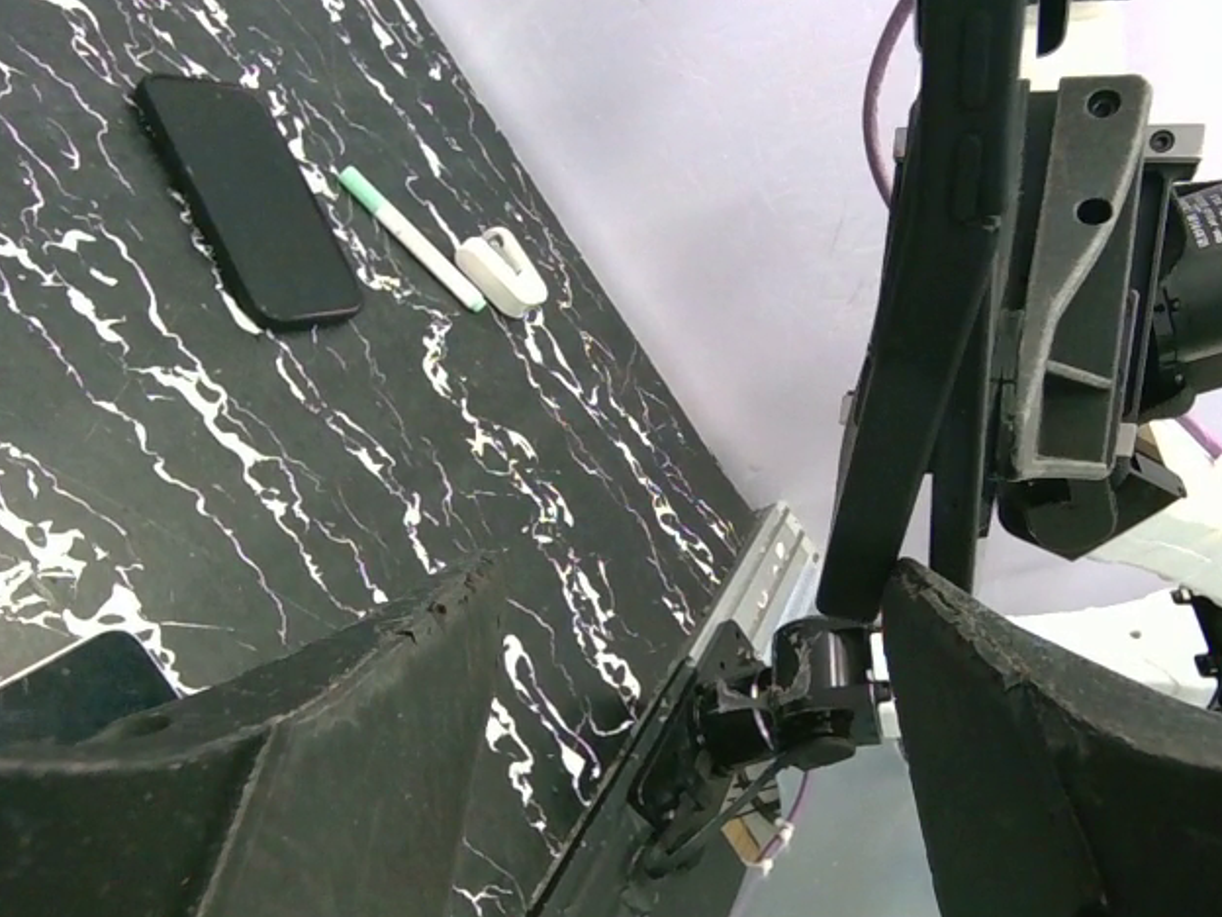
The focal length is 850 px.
The phone at pixel (237,177) sits 18.5 in from the camera.
Based on the photo, the length of the phone at pixel (237,177) is estimated at 6.1 in.
The photo places the pen at pixel (369,196) at a depth of 21.8 in.
